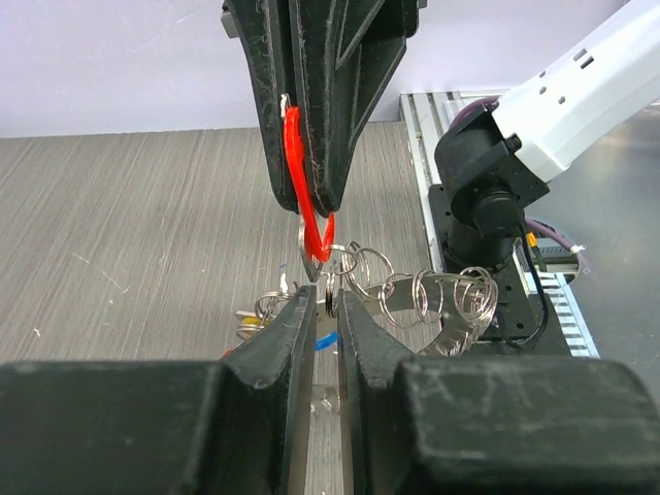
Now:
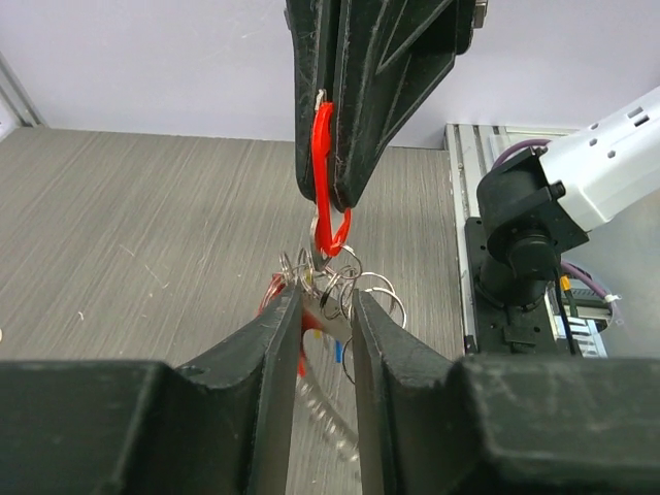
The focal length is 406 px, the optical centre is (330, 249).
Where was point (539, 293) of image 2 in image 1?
[507, 251]
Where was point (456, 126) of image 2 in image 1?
[410, 96]
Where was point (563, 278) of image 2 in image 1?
[529, 235]
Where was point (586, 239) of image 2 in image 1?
[547, 190]
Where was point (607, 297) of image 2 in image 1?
[573, 248]
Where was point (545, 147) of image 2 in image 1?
[496, 103]
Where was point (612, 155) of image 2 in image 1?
[562, 100]
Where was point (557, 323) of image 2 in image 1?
[527, 279]
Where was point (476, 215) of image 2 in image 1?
[438, 181]
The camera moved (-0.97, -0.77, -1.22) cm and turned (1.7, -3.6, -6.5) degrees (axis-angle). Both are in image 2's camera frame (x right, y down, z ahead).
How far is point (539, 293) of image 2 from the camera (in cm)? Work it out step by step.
Match in image 1: (507, 251)
Lens distortion: small
Without the rotation = (507, 251) rotated by (-1.7, 3.6, 6.5) degrees = (536, 285)
Shift in y = 285 - 293 = -8 px, too small to triangulate
Estimated depth: about 38.1 cm
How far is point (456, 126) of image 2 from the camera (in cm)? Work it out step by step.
Match in image 1: (410, 96)
Lens distortion: small
Without the rotation = (410, 96) rotated by (-1.7, 3.6, 6.5) degrees = (452, 119)
Shift in y = 119 - 126 = -7 px, too small to triangulate
Estimated depth: about 63.2 cm
